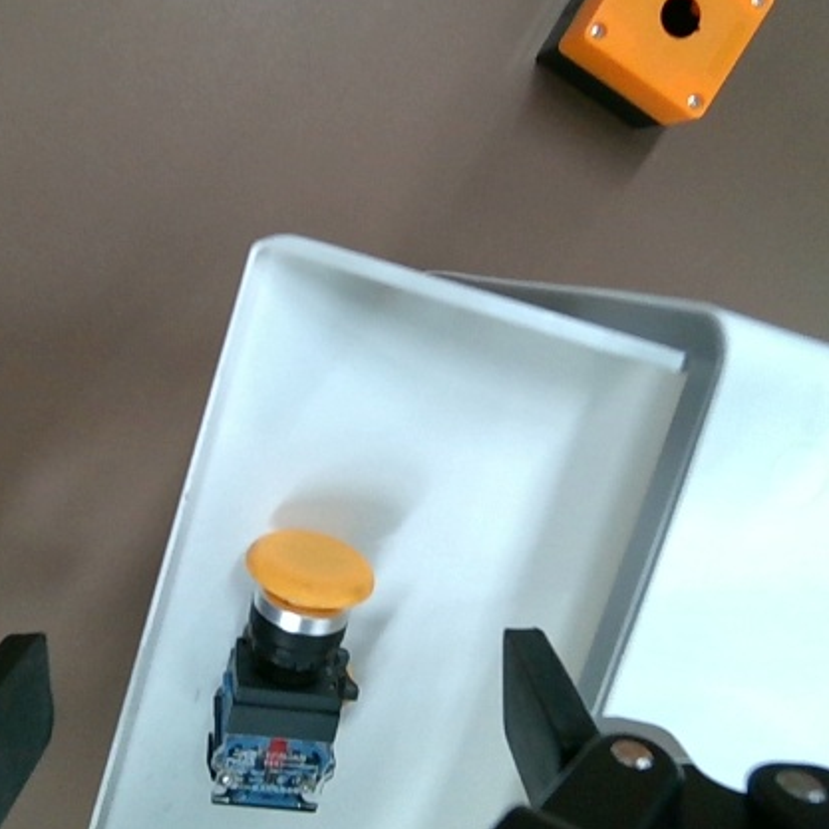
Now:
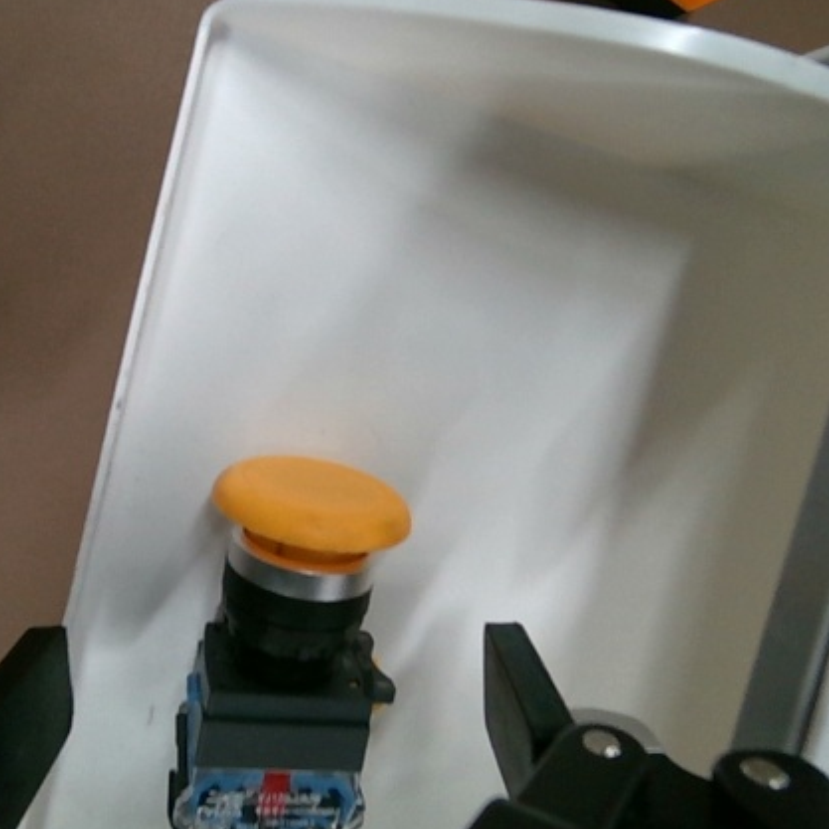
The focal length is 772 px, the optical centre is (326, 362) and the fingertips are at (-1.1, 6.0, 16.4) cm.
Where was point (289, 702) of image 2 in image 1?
[289, 695]
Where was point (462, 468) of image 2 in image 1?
[417, 542]
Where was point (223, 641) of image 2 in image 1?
[248, 652]
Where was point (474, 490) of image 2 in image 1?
[425, 557]
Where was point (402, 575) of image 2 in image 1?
[371, 612]
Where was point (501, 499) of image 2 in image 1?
[444, 564]
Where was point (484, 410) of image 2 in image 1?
[434, 504]
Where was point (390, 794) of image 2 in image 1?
[352, 758]
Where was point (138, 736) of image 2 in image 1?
[188, 708]
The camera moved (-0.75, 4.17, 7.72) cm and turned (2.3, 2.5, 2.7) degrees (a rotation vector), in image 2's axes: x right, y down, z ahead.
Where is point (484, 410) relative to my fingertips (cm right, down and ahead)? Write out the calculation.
In image 1: (434, 504)
Lens distortion: small
Corrected for the turn = (434, 504) rotated by (-2.3, -2.5, -2.7) degrees = (408, 531)
Disparity in y = 531 - 410 = 121 px
Pixels from centre = 531 - 362 = 169 px
Depth = (focal length × move down - pixels from centre × move ahead) / disparity = (772 × 4.17 - 169 × 7.72) / 121 = (3219.24 - 1304.68) / 121 = 1914.56 / 121 = 15.8 cm
Right of the camera = (x - centre x) × depth / focal length = (484 - 326) × 15.8 / 772 = 3.2 cm
Down from the camera = (y - centre y) × depth / focal length = (410 - 362) × 15.8 / 772 = 1.0 cm
From the fingertips = (right, down, depth) - fingertips = (3.2, 1.0, 15.8) - (-1.1, 6.0, 16.4) = (4.3, -5.0, -0.6) cm
Would closing now pinch that exact spot? no
